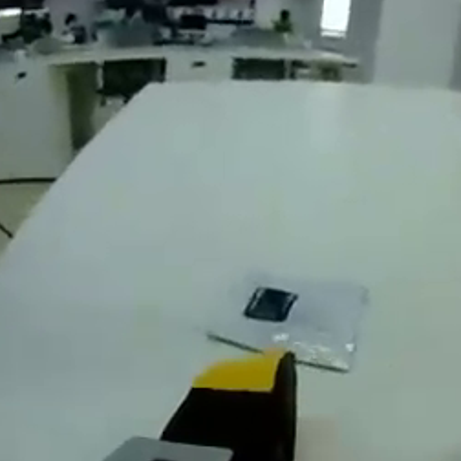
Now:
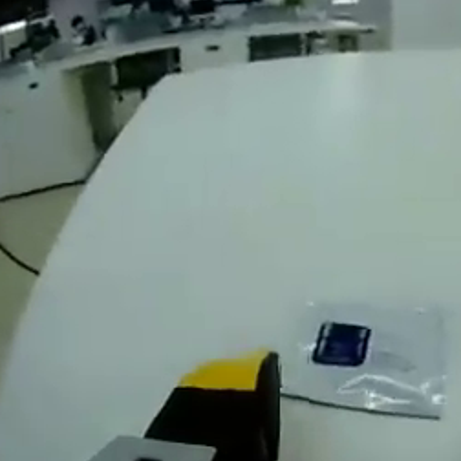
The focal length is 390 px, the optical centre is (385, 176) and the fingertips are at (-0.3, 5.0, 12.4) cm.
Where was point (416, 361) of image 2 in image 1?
[332, 323]
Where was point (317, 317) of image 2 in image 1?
[253, 283]
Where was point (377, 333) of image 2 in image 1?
[302, 299]
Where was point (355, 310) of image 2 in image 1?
[288, 281]
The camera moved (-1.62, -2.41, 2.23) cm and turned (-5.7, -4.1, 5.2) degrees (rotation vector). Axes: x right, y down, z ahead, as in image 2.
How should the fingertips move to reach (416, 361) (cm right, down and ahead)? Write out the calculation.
Same point in image 1: (332, 323)
Lens distortion: too large to triangulate
Depth ≈ 14.0 cm
Right of the camera ≈ 1.2 cm
Down from the camera ≈ 7.2 cm
From the fingertips = (right, down, depth) - fingertips = (1.2, 7.2, 14.0) - (-0.3, 5.0, 12.4) = (1.5, 2.2, 1.6) cm
Between the fingers? no
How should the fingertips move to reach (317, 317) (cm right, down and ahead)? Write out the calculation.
Same point in image 1: (253, 283)
Lens distortion: significant, but it mostly cancels in the depth
Corrected for the turn = (253, 283) rotated by (5.7, 4.1, -5.2) degrees = (294, 250)
Parallax in y = 250 - 317 = -67 px
Pixels from centre = 250 - 176 = 74 px
Depth = (focal length · move down - pixels from centre · move ahead) / parallax = (390 · (-2.41) - 74 · 2.23) / (-67) = (-939.9 - 165.02) / (-67) = -1104.92 / (-67) = 16.5 cm
Right of the camera ≈ -3.1 cm
Down from the camera ≈ 6.3 cm
From the fingertips = (right, down, depth) - fingertips = (-3.1, 6.3, 16.5) - (-0.3, 5.0, 12.4) = (-2.8, 1.3, 4.1) cm
Between the fingers? no
